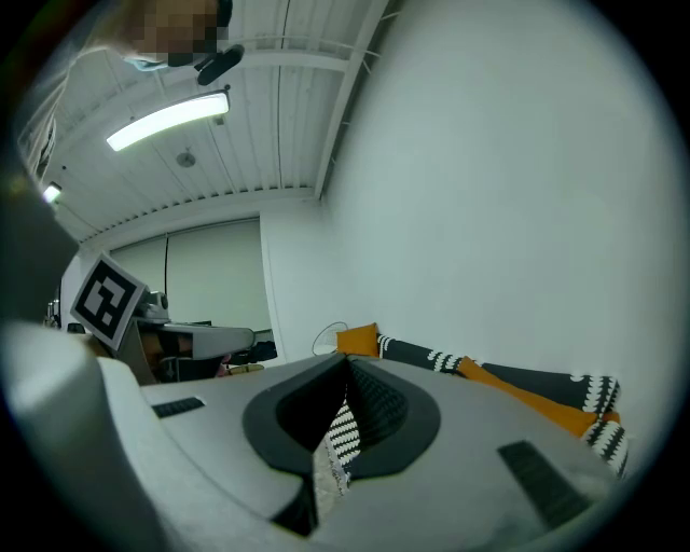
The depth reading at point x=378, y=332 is 1.40 meters.
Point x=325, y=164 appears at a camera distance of 1.83 meters.
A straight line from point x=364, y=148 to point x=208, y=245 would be 2.59 meters long.
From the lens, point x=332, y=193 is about 2.11 meters away.
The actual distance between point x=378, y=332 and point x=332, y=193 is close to 1.85 meters.
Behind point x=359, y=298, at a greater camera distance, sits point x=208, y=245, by 0.41 meters.
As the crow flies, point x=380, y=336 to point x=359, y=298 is 0.49 meters.
